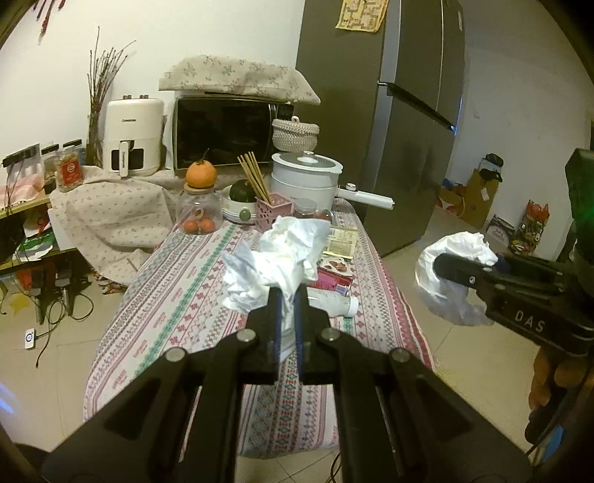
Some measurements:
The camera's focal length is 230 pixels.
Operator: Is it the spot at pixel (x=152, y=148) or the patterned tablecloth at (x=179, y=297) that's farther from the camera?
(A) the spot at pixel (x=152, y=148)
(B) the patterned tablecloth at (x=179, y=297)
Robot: A
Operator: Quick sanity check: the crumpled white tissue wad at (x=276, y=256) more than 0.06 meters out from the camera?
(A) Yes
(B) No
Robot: A
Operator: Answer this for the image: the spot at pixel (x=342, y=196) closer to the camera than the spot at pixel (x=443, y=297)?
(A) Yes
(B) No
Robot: B
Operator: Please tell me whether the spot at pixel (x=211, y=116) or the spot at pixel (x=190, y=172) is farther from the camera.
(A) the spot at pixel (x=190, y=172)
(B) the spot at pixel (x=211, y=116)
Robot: B
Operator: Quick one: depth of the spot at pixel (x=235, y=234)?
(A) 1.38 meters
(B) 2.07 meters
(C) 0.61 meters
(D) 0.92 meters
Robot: C
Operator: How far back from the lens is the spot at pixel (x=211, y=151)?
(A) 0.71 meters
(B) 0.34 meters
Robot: A
